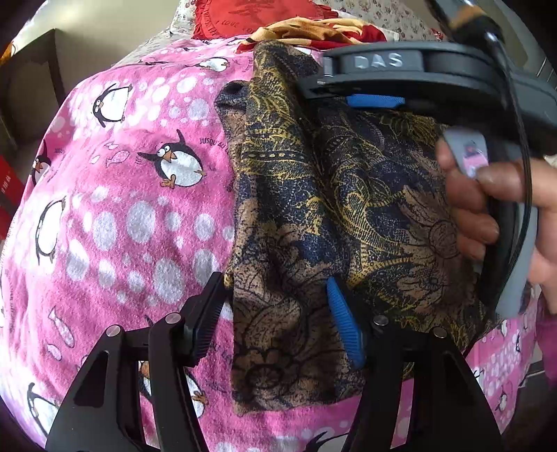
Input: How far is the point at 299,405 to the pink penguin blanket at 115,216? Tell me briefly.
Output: Looks like 15.0 cm.
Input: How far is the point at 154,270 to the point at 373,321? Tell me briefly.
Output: Looks like 10.9 cm.
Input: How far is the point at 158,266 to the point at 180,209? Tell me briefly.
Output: Looks like 3.6 cm.
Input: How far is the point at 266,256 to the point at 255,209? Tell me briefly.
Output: Looks like 2.5 cm.
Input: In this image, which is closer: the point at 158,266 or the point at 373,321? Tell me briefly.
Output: Going with the point at 373,321.
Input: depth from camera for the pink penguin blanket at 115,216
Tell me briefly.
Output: The pink penguin blanket at 115,216 sits about 10.0 cm away.
